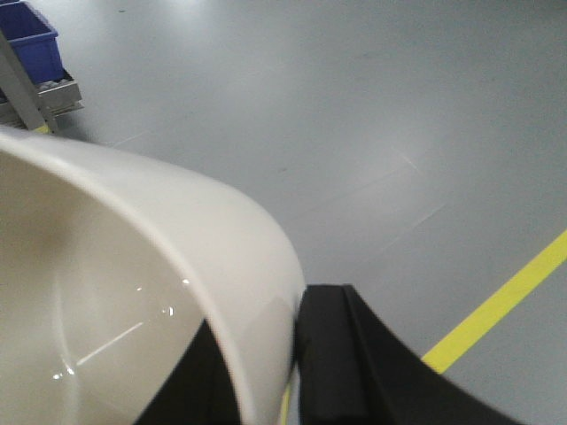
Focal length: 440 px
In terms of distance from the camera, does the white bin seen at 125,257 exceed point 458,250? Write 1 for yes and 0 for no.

0

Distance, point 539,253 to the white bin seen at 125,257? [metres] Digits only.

1.684

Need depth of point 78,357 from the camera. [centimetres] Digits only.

17.4

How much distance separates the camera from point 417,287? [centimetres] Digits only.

123.2

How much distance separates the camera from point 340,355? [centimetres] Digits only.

9.6

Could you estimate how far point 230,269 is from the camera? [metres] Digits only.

0.105

